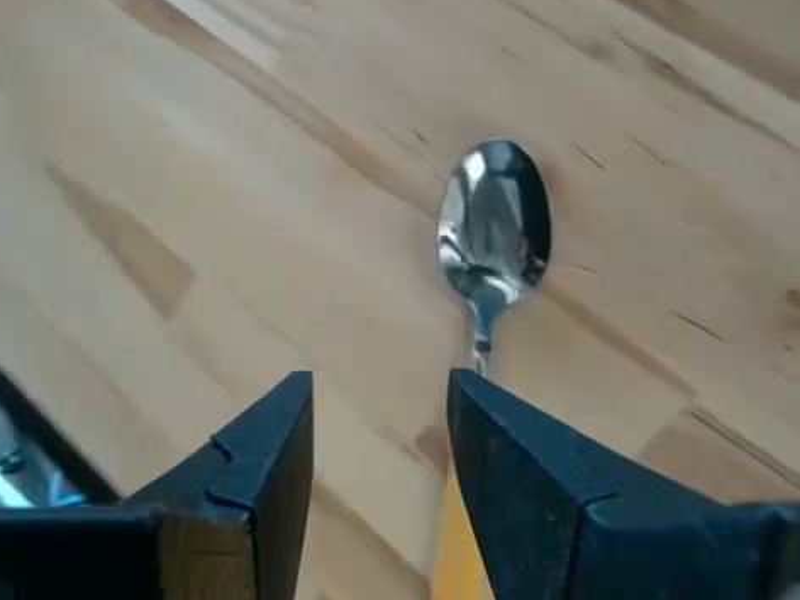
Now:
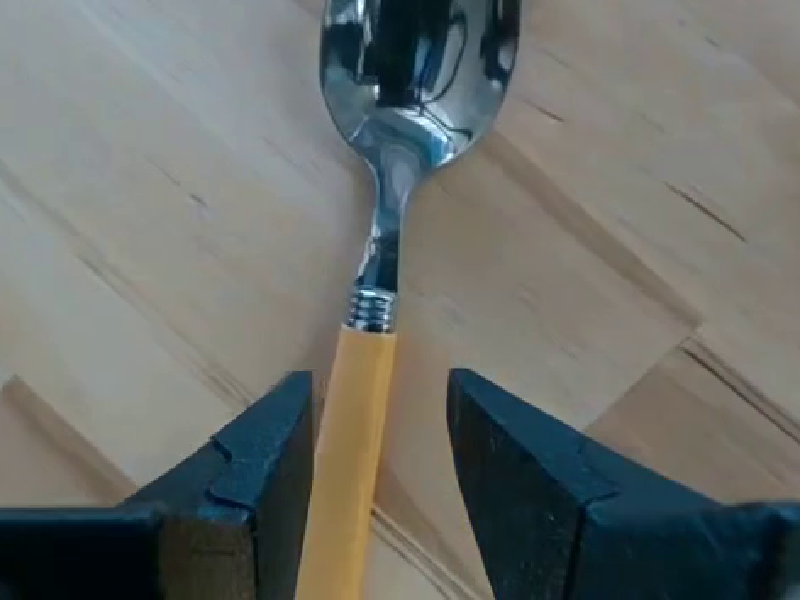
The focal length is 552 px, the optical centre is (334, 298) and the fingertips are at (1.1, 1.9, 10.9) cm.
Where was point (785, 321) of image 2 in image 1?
[759, 393]
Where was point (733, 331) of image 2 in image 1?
[723, 400]
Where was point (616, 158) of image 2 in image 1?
[630, 293]
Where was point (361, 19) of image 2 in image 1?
[460, 217]
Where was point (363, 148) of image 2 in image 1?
[466, 293]
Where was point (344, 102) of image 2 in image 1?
[452, 266]
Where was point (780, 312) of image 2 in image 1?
[755, 387]
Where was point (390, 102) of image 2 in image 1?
[479, 264]
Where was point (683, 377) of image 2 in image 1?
[690, 430]
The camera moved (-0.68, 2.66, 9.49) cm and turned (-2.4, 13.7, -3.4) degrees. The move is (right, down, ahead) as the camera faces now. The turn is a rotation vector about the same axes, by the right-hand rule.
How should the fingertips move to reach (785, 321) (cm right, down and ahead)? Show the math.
Match in image 1: (759, 393)
Lens distortion: small
Corrected for the turn = (759, 393) rotated by (2.4, -13.7, 3.4) degrees = (572, 376)
Shift in x = 572 - 785 = -213 px
Pixels from centre = 572 - 334 = 238 px
Depth = (focal length * move right - pixels from centre * move ahead) / shift = (552 * (-0.68) - 238 * 9.49) / (-213) = (-375.36 - 2258.62) / (-213) = -2633.98 / (-213) = 12.4 cm
Right of the camera ~ 10.3 cm
Down from the camera ~ 0.5 cm
From the fingertips = (right, down, depth) - fingertips = (10.3, 0.5, 12.4) - (1.1, 1.9, 10.9) = (9.2, -1.4, 1.5) cm
Between the fingers? no
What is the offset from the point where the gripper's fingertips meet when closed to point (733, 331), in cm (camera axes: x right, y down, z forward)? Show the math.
Match in image 1: (723, 400)
Lens distortion: small
Corrected for the turn = (723, 400) rotated by (2.4, -13.7, 3.4) degrees = (544, 382)
Shift in x = 544 - 733 = -189 px
Pixels from centre = 544 - 334 = 210 px
Depth = (focal length * move right - pixels from centre * move ahead) / shift = (552 * (-0.68) - 210 * 9.49) / (-189) = (-375.36 - 1992.9) / (-189) = -2368.26 / (-189) = 12.5 cm
Right of the camera = (x - centre x) * depth / focal length = (733 - 334) * 12.5 / 552 = 9.0 cm
Down from the camera = (y - centre y) * depth / focal length = (331 - 298) * 12.5 / 552 = 0.7 cm
From the fingertips = (right, down, depth) - fingertips = (9.0, 0.7, 12.5) - (1.1, 1.9, 10.9) = (7.9, -1.2, 1.6) cm
Between the fingers? no
